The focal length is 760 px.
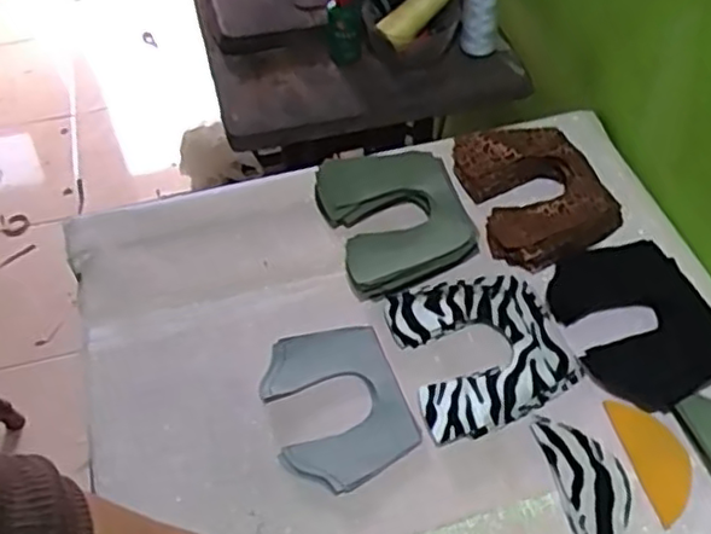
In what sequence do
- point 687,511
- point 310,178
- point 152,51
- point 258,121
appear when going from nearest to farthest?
point 687,511, point 310,178, point 258,121, point 152,51

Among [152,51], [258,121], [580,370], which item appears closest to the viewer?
[580,370]

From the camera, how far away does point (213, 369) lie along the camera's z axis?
700 millimetres

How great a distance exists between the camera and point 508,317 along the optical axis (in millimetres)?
708

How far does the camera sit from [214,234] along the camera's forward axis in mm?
797

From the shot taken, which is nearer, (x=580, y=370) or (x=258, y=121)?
(x=580, y=370)

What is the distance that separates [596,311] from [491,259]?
0.373 feet

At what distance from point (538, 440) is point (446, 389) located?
0.288 feet

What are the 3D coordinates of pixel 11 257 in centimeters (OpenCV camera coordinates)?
(-77.6, -2.0, 171.6)

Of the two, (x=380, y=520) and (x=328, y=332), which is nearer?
(x=380, y=520)

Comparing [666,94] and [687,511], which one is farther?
[666,94]

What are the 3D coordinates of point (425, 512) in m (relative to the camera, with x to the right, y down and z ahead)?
(0.056, 0.196, 0.606)

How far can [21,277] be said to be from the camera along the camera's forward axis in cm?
169.5

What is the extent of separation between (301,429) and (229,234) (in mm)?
244

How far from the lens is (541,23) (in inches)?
40.03

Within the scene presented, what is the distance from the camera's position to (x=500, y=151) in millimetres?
823

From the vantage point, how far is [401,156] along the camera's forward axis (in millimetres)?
824

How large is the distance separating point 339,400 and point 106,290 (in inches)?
11.12

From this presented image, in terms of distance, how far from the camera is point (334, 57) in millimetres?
983

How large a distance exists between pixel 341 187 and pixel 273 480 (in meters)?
0.315

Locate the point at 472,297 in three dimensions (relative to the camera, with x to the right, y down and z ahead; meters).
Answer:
(0.111, 0.029, 0.722)

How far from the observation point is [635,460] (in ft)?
2.070

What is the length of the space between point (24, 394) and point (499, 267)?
1151 millimetres
